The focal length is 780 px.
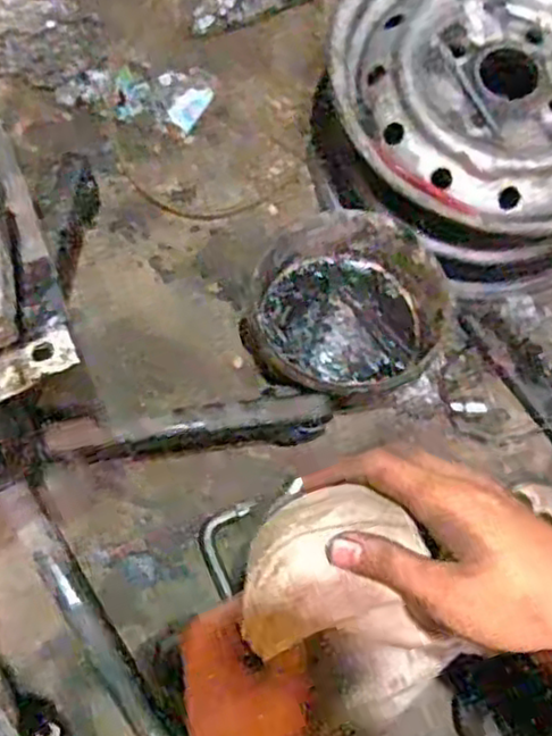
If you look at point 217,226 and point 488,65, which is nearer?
point 488,65

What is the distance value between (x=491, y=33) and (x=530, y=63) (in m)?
0.05

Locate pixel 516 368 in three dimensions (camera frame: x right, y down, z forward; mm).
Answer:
(249, 3, 825)

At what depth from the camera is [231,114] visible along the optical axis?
36.68 inches

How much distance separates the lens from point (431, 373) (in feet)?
2.73

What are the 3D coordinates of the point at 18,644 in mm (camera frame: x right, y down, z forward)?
(-247, 266, 720)

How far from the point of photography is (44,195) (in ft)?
2.79

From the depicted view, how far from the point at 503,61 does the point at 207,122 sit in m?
0.32

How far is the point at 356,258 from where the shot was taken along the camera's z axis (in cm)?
86.0

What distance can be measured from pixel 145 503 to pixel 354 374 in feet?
0.84

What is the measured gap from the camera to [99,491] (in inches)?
30.01

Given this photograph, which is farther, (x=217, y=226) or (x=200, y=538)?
(x=217, y=226)

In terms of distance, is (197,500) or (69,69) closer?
(197,500)

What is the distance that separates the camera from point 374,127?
80.5 cm

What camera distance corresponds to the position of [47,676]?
0.70 metres

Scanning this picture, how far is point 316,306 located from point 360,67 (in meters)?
0.23

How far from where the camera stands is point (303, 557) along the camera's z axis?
372 millimetres

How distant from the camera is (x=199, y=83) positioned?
0.93 meters

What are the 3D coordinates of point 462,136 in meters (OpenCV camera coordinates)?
(0.177, -0.217, 0.781)

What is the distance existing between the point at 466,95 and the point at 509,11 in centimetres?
10.1

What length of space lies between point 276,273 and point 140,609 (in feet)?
1.23
